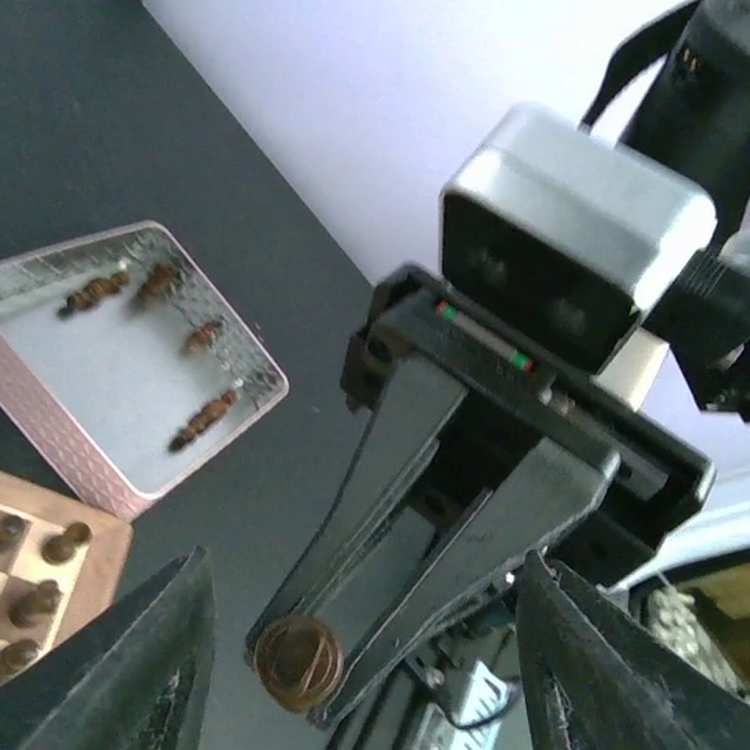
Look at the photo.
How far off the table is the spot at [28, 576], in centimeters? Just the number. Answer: 2.4
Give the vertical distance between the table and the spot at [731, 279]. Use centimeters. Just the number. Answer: 36.4
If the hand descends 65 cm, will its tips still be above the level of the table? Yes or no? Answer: no
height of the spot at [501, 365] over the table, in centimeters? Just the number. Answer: 30.7
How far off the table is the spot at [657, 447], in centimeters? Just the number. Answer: 32.5
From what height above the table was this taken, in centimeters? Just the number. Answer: 37.3
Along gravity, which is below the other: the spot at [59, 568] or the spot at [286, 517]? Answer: spot at [286, 517]
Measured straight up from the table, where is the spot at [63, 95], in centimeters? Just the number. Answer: 0.0
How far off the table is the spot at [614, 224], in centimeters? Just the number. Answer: 35.5
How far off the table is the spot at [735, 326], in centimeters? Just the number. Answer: 36.0
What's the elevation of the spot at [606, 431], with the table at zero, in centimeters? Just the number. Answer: 31.7
